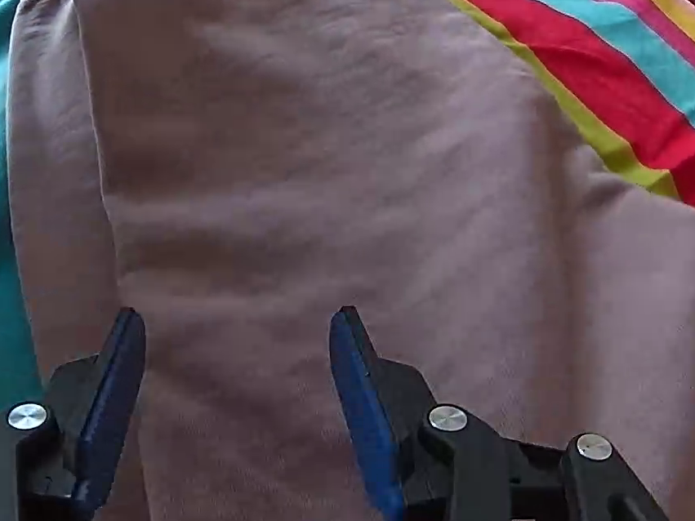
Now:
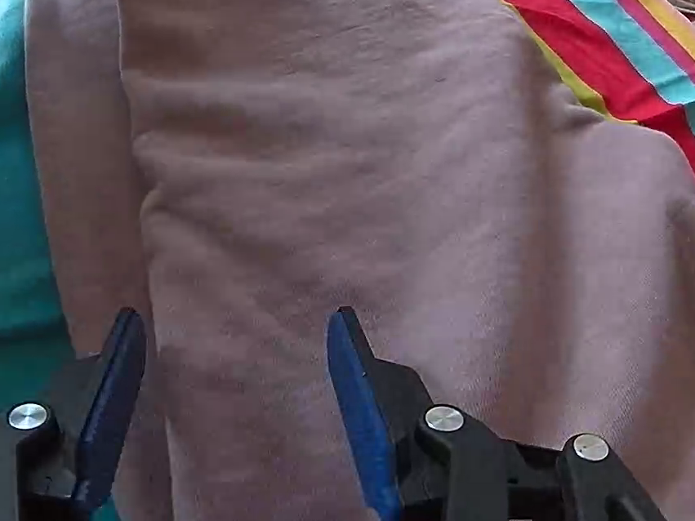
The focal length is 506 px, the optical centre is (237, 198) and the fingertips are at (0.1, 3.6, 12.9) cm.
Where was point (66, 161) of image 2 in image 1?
[54, 299]
